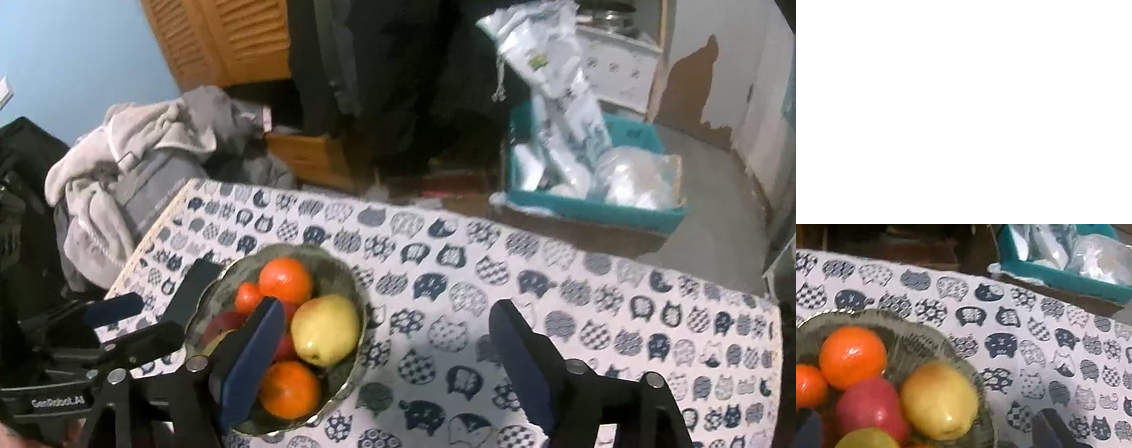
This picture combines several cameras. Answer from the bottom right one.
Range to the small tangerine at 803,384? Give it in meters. 0.276 meters
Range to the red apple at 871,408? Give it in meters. 0.247 meters
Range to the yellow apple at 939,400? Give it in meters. 0.257 meters
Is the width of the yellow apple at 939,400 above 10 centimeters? No
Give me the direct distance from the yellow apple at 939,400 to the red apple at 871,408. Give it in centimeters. 5.7 centimeters
